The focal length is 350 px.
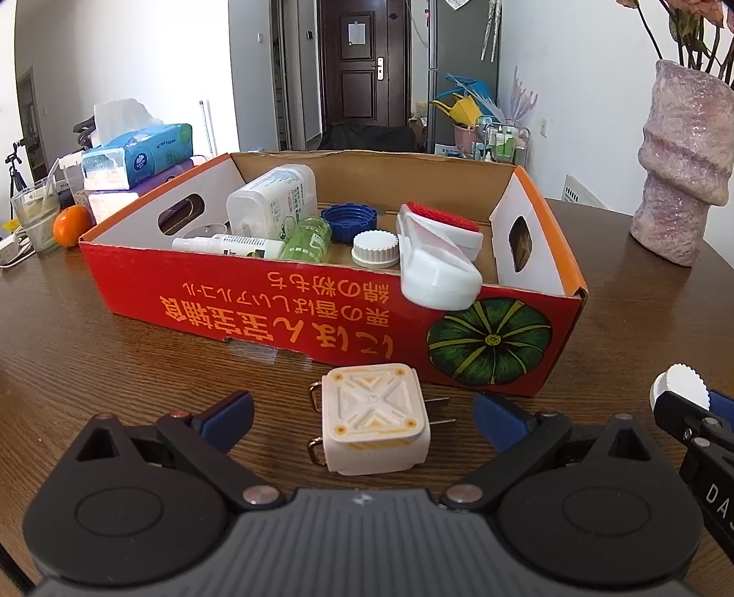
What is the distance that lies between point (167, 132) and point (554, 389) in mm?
485

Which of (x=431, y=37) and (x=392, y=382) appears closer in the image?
(x=392, y=382)

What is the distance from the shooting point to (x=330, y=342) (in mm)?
181

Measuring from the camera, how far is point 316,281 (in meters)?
0.156

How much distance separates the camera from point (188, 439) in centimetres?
7.5

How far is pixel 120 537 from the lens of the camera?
37 millimetres

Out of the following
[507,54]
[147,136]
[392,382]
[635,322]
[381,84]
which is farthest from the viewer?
[381,84]

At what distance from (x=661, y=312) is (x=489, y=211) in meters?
0.203

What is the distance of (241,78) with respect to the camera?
7.220 ft

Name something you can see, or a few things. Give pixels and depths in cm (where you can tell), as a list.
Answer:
- glass [37, 216]
- green bottle [308, 239]: 25.1 cm
- blue lid [347, 220]: 32.8 cm
- white cap [374, 248]: 27.1 cm
- cream square plug adapter [374, 417]: 13.2 cm
- orange [72, 220]: 33.8 cm

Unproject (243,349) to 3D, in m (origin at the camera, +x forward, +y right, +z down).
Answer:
(0.207, -0.077, 0.031)

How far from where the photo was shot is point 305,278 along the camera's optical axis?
0.514ft

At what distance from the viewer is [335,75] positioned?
3.768 meters

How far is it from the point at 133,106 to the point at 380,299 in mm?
457

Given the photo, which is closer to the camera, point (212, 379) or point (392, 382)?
point (392, 382)

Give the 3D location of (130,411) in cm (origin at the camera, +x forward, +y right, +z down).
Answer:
(16.3, -14.0, 6.6)

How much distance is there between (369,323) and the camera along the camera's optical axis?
0.542 ft

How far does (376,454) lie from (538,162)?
1767 millimetres
